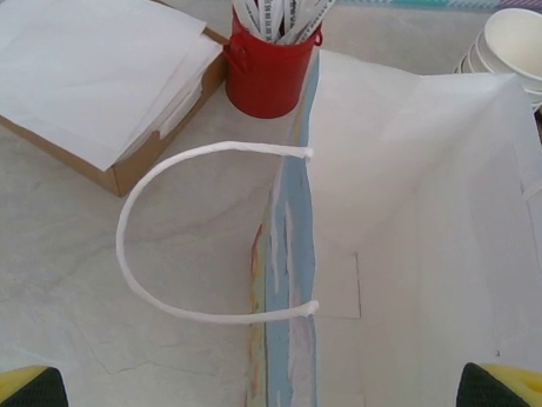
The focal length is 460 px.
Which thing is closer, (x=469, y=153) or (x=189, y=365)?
(x=469, y=153)

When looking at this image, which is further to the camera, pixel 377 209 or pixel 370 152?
pixel 377 209

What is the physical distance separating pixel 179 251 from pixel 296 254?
0.270 m

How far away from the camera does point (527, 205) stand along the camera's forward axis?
0.230 meters

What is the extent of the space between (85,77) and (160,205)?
0.485 ft

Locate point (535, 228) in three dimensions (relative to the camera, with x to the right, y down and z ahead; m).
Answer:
(0.127, 0.012, 0.223)

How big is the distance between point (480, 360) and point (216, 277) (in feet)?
0.853

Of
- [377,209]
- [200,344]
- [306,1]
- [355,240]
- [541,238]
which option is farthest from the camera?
[306,1]

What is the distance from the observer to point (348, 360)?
43.3 centimetres

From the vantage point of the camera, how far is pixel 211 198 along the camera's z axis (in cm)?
48.9

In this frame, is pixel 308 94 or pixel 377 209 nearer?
pixel 308 94

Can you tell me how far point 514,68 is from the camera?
40.1 centimetres

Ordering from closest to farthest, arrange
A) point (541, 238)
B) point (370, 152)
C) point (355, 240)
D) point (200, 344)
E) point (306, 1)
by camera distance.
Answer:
point (541, 238) → point (370, 152) → point (200, 344) → point (355, 240) → point (306, 1)

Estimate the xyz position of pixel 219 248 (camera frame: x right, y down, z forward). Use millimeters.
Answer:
(-52, 46, 464)

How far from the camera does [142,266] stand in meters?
0.443

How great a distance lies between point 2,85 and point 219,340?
1.049 feet

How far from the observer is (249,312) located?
1.438ft

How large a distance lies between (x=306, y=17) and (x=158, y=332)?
344 mm

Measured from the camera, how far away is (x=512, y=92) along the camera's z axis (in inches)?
9.94

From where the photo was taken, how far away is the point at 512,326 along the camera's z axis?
0.751 ft

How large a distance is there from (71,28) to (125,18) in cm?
5.8

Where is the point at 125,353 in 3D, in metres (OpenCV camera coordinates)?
(-0.130, 0.133, 0.403)

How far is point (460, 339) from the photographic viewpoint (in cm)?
27.3
